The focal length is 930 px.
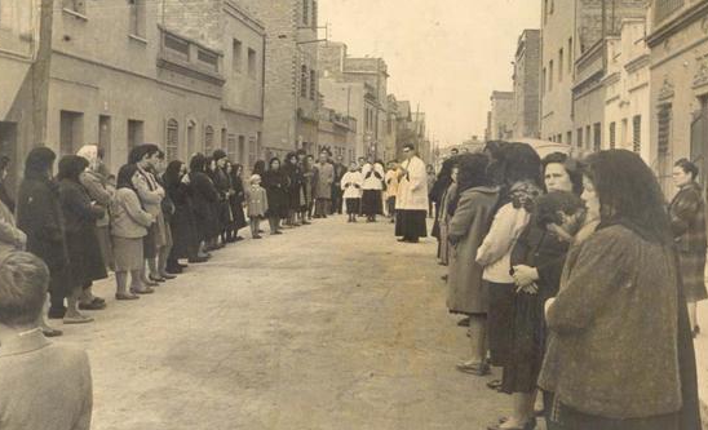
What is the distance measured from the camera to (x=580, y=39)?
26.4 meters

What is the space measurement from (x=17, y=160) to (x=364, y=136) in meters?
52.6

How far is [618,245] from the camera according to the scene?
358 centimetres

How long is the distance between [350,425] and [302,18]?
1308 inches

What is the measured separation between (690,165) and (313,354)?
359 cm

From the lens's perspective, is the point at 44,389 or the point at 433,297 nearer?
the point at 44,389

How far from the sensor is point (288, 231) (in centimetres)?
2041

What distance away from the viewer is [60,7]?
1490 centimetres

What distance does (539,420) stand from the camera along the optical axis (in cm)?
605

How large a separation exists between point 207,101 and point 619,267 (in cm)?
2238

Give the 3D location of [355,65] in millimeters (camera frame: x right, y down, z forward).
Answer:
(158, -12422, 76737)

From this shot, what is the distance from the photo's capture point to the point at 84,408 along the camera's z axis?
2.78 meters

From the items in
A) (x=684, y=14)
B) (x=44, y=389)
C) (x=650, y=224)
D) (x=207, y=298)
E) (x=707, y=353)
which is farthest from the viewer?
(x=684, y=14)

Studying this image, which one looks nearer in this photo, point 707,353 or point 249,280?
point 707,353

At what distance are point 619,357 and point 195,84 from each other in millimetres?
21048

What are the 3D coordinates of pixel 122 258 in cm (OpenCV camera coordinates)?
(-259, 49, 1028)

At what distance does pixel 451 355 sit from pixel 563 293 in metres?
4.16

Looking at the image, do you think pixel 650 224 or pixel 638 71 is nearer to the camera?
pixel 650 224

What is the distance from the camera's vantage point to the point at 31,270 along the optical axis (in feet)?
8.54

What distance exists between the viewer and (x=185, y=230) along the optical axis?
13362 millimetres

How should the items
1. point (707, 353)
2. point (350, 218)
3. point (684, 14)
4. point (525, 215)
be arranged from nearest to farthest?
point (525, 215), point (707, 353), point (684, 14), point (350, 218)

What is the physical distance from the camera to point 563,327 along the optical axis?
3.77m

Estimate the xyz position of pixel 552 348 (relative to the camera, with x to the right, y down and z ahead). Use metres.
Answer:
(0.85, 0.57, 4.02)
